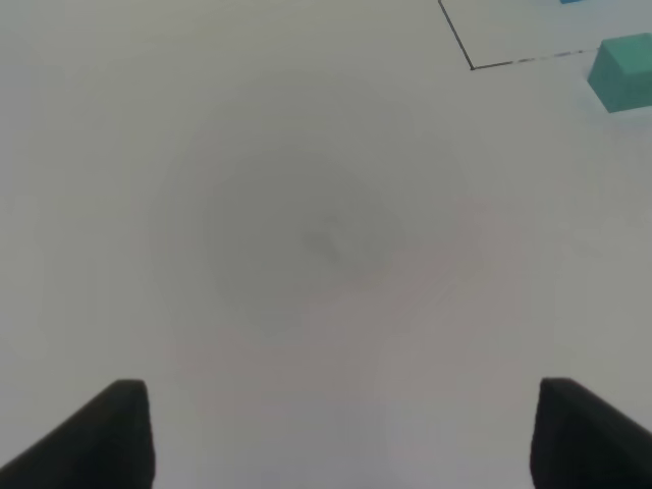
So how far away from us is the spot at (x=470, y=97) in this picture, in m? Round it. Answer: About 0.50 meters from the camera.
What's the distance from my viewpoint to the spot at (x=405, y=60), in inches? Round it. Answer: It's roughly 21 inches from the lens.
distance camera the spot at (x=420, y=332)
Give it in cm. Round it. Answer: 38 centimeters from the camera.
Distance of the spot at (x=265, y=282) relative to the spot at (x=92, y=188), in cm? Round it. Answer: 16 centimeters
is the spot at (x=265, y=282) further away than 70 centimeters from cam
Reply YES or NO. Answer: NO
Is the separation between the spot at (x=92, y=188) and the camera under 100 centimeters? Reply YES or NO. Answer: YES
